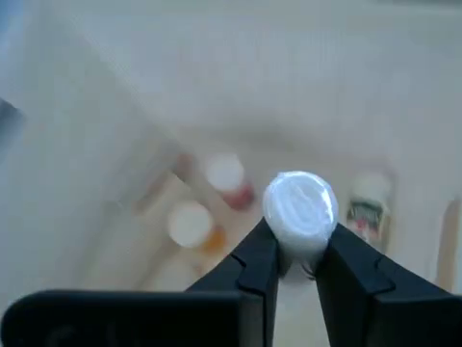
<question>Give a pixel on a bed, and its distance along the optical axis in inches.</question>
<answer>I can't tell, because I don't see any bed.</answer>
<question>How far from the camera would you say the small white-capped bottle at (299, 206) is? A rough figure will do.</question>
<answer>4 inches</answer>
